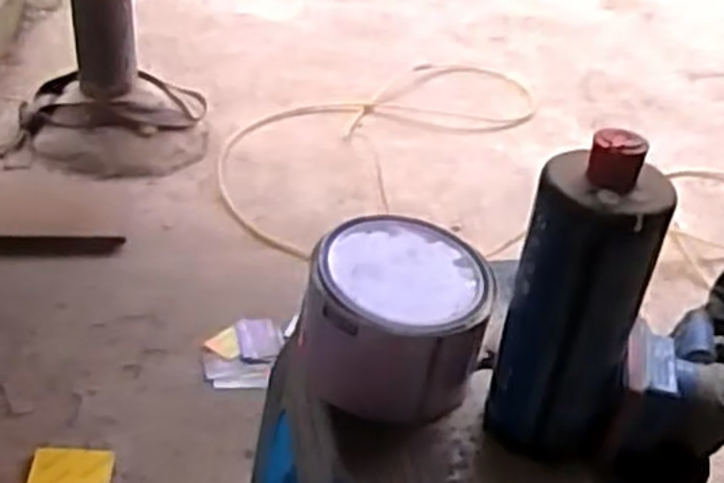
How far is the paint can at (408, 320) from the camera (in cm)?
68.8
